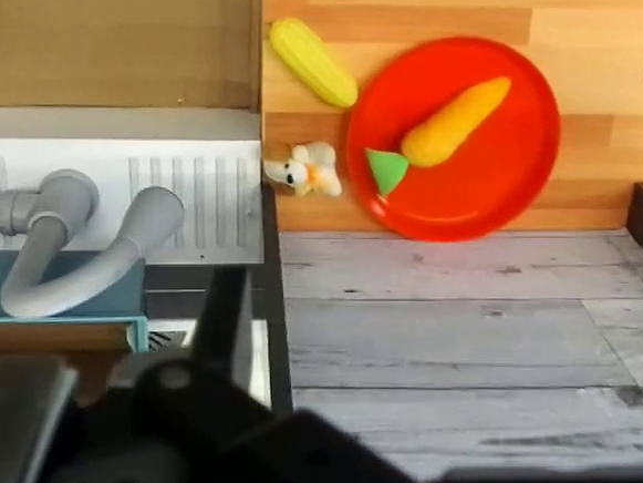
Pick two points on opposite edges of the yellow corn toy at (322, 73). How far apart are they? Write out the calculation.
True span: about 9.3 cm
Opposite edges: (273, 21), (352, 104)
Span in pixels = sqrt((352 - 273)^2 + (104 - 21)^2) = 115 px
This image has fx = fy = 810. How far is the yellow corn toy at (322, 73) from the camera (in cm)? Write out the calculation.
Distance = focal length * true span / span in pixels = 810 * 9.3 / 115 = 65.5 cm
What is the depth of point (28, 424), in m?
0.101
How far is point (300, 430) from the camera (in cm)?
9.5
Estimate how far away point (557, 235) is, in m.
0.744
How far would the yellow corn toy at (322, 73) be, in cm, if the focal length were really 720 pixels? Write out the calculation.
Distance = focal length * true span / span in pixels = 720 * 9.3 / 115 = 58.2 cm
